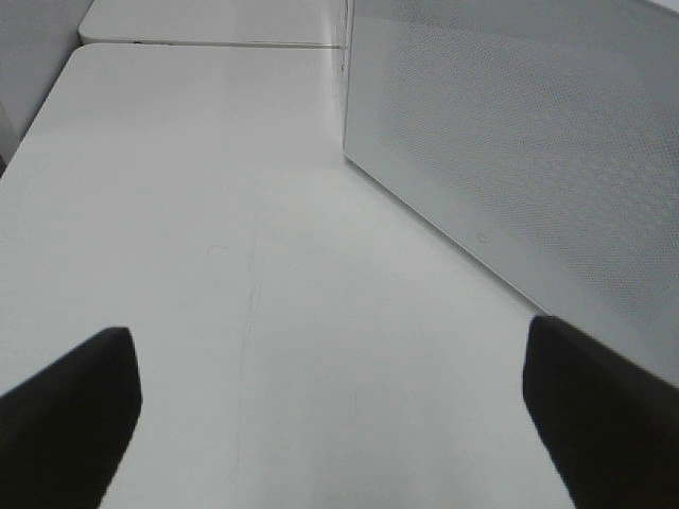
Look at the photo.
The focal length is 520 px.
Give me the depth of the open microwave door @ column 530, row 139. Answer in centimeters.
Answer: It's roughly 35.0 centimeters from the lens.
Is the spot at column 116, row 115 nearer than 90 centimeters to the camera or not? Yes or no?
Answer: Yes
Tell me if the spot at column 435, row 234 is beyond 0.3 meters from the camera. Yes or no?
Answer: Yes
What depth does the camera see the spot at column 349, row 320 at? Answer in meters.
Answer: Depth: 0.416 meters.
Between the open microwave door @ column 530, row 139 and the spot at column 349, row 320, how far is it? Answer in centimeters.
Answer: I get 19.0 centimeters.
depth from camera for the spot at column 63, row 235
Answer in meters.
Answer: I'd estimate 0.467 meters.
